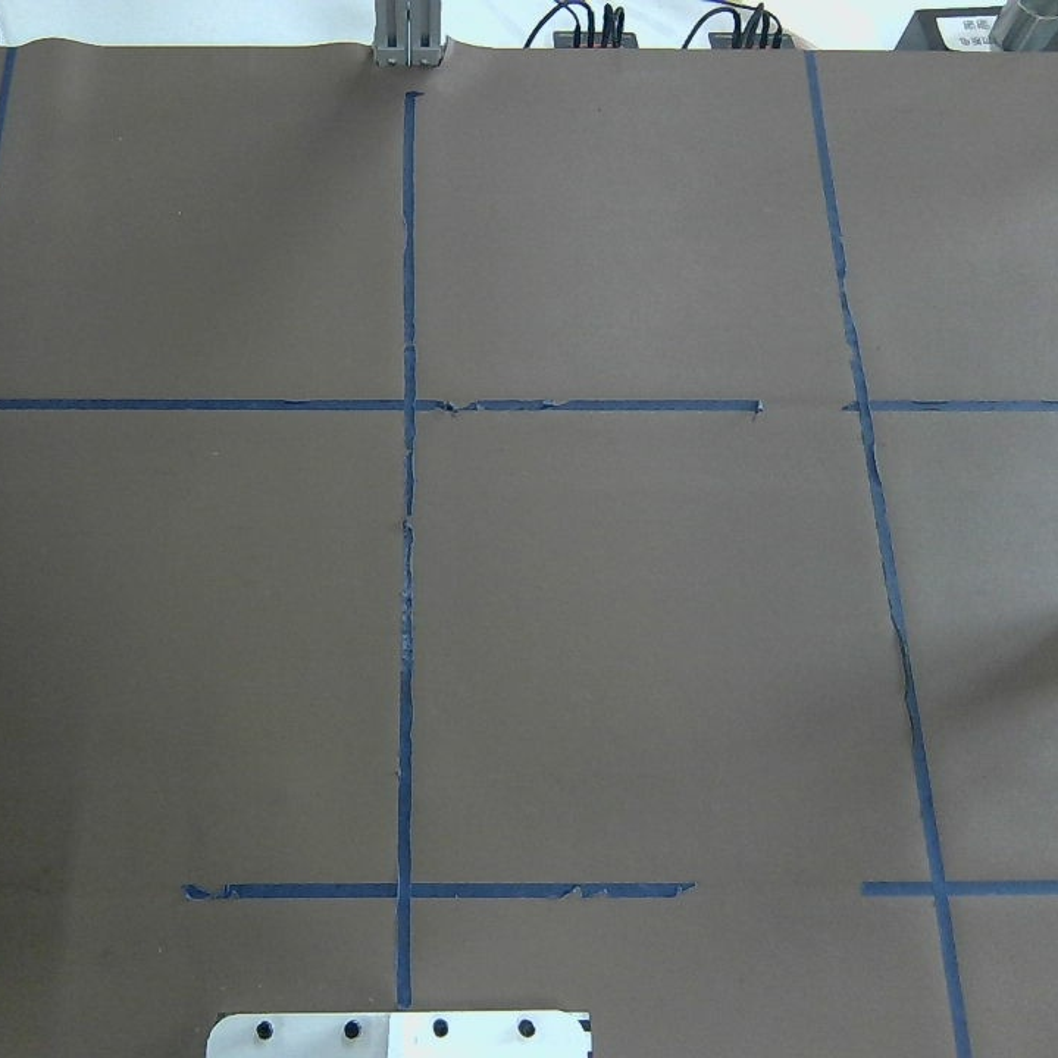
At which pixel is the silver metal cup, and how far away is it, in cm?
(1021, 25), 107.7 cm
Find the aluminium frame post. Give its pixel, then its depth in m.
(406, 33), 0.991 m
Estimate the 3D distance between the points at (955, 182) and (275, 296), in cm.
65.8
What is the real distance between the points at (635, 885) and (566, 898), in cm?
5.2
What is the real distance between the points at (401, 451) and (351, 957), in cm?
40.2
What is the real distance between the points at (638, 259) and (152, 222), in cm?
45.7
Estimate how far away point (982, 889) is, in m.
0.761
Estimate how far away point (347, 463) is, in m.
0.879
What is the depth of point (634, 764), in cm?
79.1
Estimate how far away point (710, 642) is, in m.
0.825
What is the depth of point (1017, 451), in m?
0.888
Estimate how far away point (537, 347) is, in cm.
92.4
